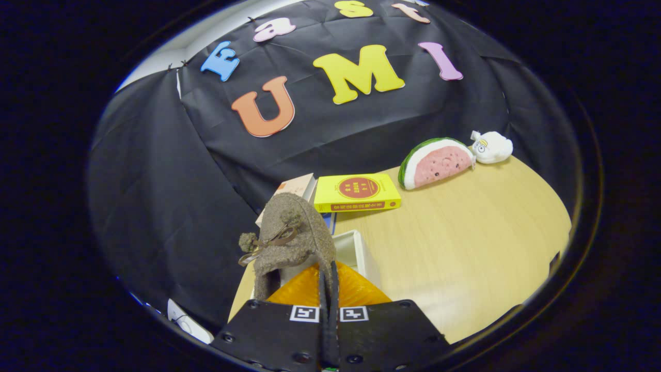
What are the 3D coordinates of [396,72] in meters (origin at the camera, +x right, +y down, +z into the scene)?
(0.291, -0.632, 0.551)

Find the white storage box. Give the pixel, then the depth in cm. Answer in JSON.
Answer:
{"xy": [356, 248], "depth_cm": 24.3}

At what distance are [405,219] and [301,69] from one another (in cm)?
84.1

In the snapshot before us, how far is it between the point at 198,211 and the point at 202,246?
0.741ft

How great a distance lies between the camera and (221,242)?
2.456ft

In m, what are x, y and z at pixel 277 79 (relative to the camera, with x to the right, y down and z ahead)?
(-0.284, -0.613, 0.603)

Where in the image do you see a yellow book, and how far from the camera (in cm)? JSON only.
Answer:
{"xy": [357, 192], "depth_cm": 51.3}

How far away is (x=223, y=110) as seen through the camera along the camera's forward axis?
2.192 ft

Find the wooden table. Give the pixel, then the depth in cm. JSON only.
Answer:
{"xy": [465, 248], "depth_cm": 27.3}

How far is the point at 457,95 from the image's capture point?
1.829 ft

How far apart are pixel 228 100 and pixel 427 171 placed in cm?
103.5

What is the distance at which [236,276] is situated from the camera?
758mm

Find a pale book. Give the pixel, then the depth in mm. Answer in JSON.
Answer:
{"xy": [297, 186], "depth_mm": 642}

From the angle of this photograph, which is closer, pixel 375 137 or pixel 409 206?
pixel 409 206

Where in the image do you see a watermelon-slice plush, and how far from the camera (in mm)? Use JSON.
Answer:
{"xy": [436, 163], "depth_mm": 466}

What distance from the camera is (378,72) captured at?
1.848 feet

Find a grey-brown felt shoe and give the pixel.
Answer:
(294, 232)

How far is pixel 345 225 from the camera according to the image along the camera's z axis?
0.519m

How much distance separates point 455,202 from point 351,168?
1.789 feet

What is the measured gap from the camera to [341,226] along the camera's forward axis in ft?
1.709

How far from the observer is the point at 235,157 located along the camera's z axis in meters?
0.800

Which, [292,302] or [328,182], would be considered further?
[328,182]

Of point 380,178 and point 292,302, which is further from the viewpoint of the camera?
point 380,178
